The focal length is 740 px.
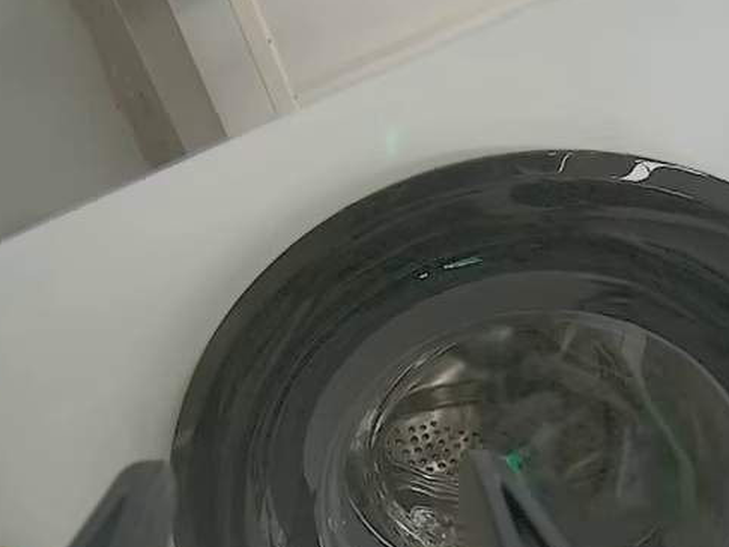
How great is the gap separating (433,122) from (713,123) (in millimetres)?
138

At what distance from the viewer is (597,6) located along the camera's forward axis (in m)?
0.371

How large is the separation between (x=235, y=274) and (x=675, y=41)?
25.7cm

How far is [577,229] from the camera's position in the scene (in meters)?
0.389

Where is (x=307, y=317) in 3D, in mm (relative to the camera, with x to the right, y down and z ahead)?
(-33, 25, 415)

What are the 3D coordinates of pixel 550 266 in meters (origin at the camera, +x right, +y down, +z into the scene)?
(0.098, -0.003, 0.408)

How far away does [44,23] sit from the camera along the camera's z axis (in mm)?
940

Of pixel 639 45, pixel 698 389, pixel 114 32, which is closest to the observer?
pixel 639 45

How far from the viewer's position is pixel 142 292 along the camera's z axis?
45.1 centimetres

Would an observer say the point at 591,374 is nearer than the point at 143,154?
Yes

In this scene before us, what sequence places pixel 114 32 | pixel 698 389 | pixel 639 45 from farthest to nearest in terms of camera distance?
pixel 114 32 → pixel 698 389 → pixel 639 45

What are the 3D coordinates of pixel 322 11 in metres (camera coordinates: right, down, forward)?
(-0.058, -0.339, 1.012)

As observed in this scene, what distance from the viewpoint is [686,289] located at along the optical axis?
407mm

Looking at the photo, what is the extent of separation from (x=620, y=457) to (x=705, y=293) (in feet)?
0.490

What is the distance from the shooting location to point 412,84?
1.284 ft

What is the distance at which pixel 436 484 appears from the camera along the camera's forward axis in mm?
531

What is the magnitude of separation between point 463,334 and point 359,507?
0.544 feet

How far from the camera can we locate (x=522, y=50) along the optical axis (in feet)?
1.248

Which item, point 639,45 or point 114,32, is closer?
point 639,45

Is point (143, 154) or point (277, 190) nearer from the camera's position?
point (277, 190)

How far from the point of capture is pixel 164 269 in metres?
0.443

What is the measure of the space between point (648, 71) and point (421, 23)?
26.74 inches

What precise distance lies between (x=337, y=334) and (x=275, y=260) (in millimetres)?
56
